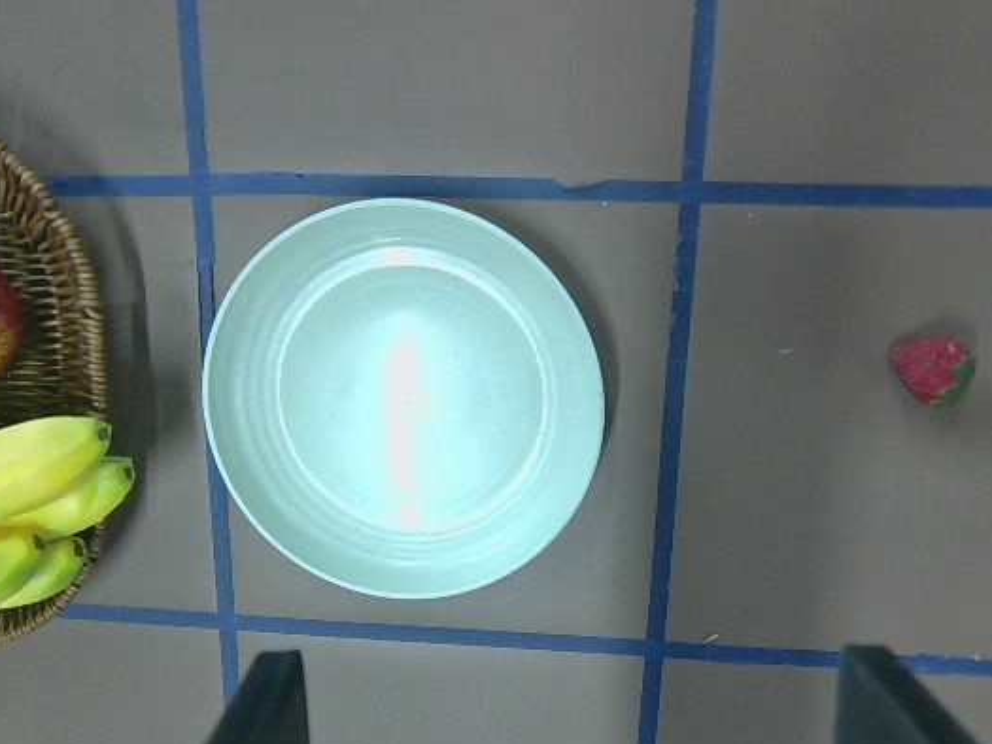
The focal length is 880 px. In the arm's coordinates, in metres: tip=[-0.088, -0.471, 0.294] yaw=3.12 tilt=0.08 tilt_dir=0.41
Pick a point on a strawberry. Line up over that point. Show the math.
Strawberry: pixel (934, 367)
Where the gripper would land: (586, 395)
Offset right in the image ≈ 0.157 m
Offset up in the image ≈ 0.014 m
Image right, in the arm's axes = (cos(yaw), sin(yaw)) = (cos(3.12), sin(3.12)) = (-1.000, 0.022)
Image up, in the arm's axes = (-sin(yaw), cos(yaw)) = (-0.022, -1.000)
Move = offset right × image right + offset up × image up = 0.157 × (-1.000, 0.022) + 0.014 × (-0.022, -1.000) = (-0.157, -0.011) m
Target = tip + move = (-0.088, -0.471) + (-0.157, -0.011) = (-0.245, -0.482) m
Distance to move = √((-0.157)² + (-0.011)²) = 0.157 m
Lined up to begin with (within 0.02 m)? 0.157 ≥ 0.02, so no
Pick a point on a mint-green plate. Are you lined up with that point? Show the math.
Mint-green plate: pixel (405, 395)
Where the gripper would land: (586, 395)
Offset right in the image ≈ -0.092 m
Offset up in the image ≈ -0.003 m
Image right, in the arm's axes = (cos(yaw), sin(yaw)) = (cos(3.12), sin(3.12)) = (-1.000, 0.022)
Image up, in the arm's axes = (-sin(yaw), cos(yaw)) = (-0.022, -1.000)
Move = offset right × image right + offset up × image up = -0.092 × (-1.000, 0.022) + (-0.003) × (-0.022, -1.000) = (0.092, 0.001) m
Target = tip + move = (-0.088, -0.471) + (0.092, 0.001) = (0.004, -0.470) m
Distance to move = √(0.092² + 0.001²) = 0.092 m
Lined up (within 0.02 m)? 0.092 ≥ 0.02, so no
